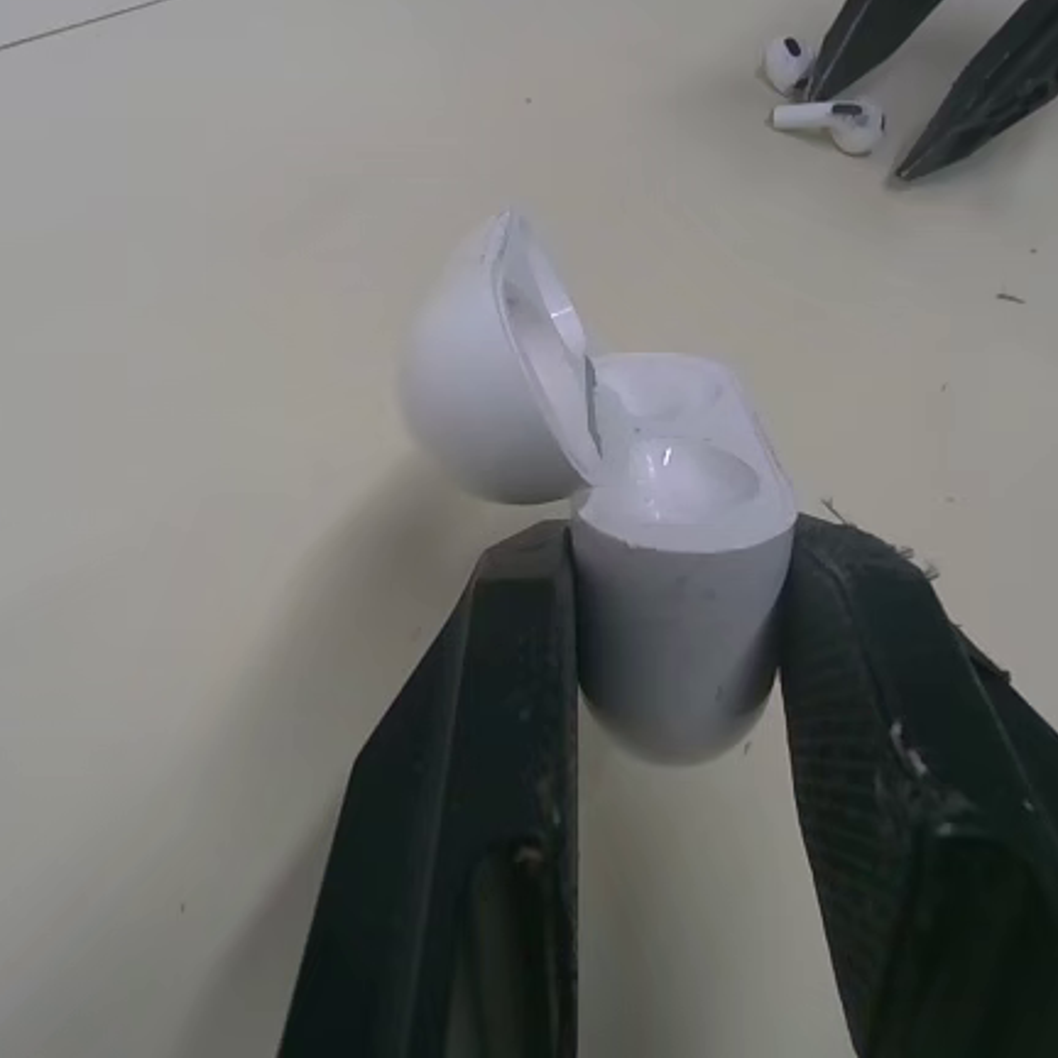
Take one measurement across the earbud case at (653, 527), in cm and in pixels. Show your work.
Actual span ≈ 5.2 cm
Opposite edges: (467, 241), (765, 698)
Span in the image = √((765 − 467)² + (698 − 241)²) = 546 px
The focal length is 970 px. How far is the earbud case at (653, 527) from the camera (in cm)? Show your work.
Depth = focal length × actual span ÷ span in the image = 970 × 5.2 ÷ 546 = 9.2 cm
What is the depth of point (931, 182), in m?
0.27
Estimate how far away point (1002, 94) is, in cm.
24.0
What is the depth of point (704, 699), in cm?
8.7
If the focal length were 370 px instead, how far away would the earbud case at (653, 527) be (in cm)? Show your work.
Depth = focal length × actual span ÷ span in the image = 370 × 5.2 ÷ 546 = 3.5 cm
